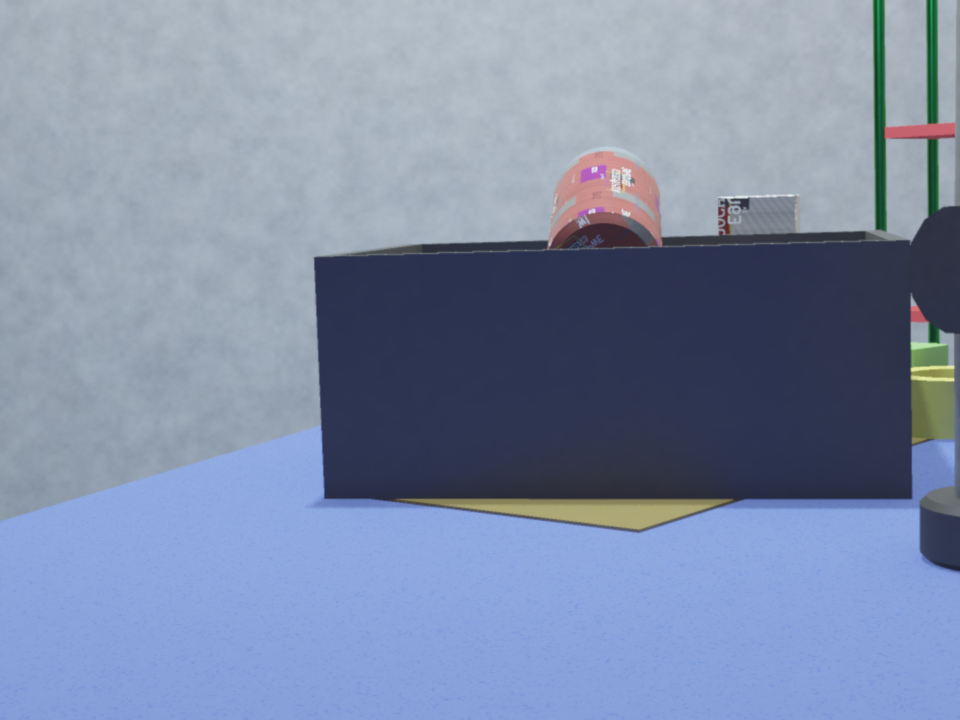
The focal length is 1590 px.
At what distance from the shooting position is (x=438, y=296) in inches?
42.89

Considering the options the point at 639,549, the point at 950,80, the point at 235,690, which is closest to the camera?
the point at 235,690

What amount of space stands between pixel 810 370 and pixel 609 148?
28.7 centimetres

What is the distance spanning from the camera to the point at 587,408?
1078mm

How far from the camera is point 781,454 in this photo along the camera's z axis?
105.8 cm

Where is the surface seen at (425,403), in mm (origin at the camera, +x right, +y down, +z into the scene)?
(-38, 30, 1099)

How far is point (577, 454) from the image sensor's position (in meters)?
1.083

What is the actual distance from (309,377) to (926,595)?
307.7 centimetres

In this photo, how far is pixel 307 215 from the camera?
3.778m

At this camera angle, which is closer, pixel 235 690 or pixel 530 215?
pixel 235 690

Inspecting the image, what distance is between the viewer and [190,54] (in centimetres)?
374.1

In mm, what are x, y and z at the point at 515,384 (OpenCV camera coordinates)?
(24, 17, 1086)

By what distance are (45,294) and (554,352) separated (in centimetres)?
292.8

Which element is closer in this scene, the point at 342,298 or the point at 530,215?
the point at 342,298

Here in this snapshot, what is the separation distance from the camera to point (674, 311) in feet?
3.482

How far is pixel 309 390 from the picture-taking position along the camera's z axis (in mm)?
3818

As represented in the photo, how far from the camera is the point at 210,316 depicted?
3.800 meters

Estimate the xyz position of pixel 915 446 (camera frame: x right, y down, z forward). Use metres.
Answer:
(0.349, 0.069, 1.276)

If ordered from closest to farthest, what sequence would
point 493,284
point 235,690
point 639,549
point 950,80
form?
point 235,690
point 639,549
point 493,284
point 950,80

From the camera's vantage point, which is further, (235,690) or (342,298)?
(342,298)

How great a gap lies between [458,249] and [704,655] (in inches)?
27.99

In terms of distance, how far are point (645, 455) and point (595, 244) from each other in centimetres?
16.1

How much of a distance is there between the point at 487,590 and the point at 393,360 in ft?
0.945
